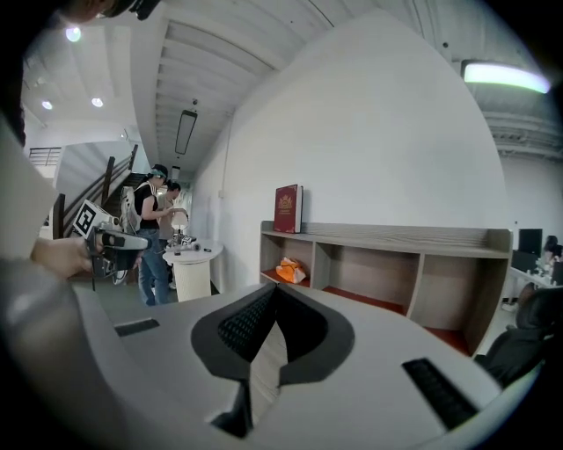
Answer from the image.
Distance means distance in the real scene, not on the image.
As the crow flies, the spot at pixel [212, 171] to the spot at pixel [342, 211] is 220 centimetres.
The estimated distance from the spot at pixel [380, 133] to the spot at pixel [249, 177] is 93 centimetres.
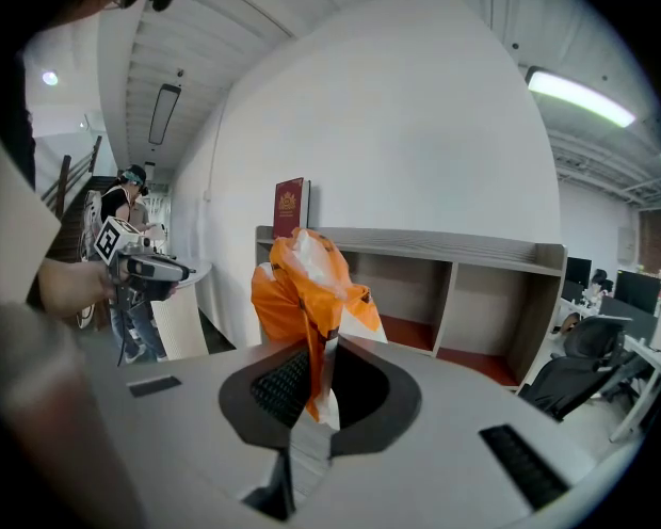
As the crow flies, the spot at pixel [331, 372] to the spot at pixel [200, 302] is 216 centimetres.
The estimated distance from the spot at pixel [295, 352] to the spot at pixel [460, 221] is 47 centimetres.
